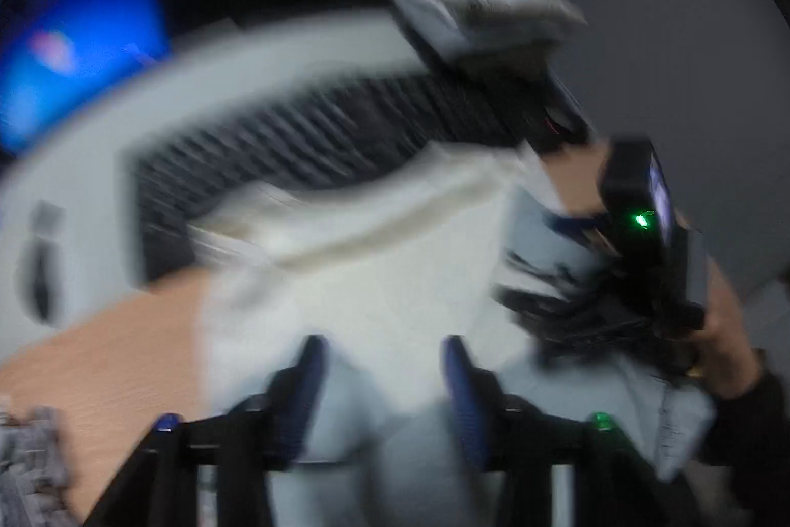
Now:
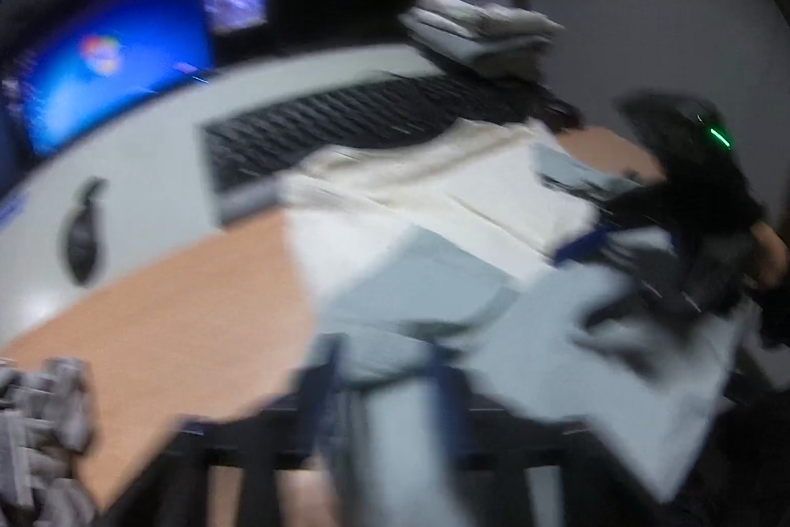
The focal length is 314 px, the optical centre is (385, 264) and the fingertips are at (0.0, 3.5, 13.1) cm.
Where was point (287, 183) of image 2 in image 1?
[205, 240]
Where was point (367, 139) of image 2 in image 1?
[306, 176]
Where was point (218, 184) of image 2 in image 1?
[145, 233]
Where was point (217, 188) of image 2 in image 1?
[144, 238]
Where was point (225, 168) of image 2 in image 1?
[151, 213]
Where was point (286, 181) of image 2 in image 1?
[204, 237]
